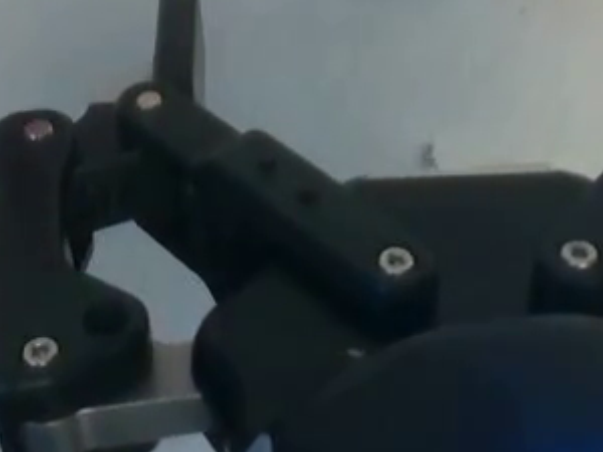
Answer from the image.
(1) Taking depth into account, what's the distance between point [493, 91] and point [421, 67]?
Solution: 26 millimetres
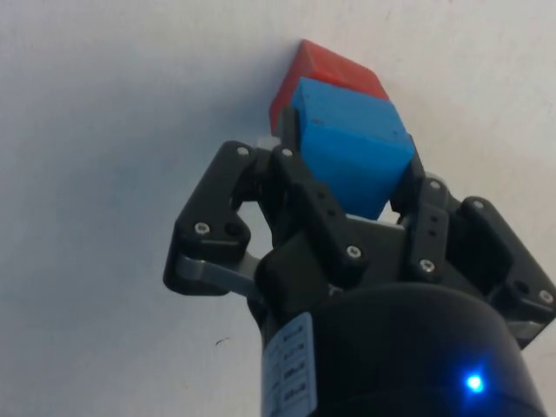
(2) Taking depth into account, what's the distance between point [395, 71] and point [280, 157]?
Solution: 170 millimetres
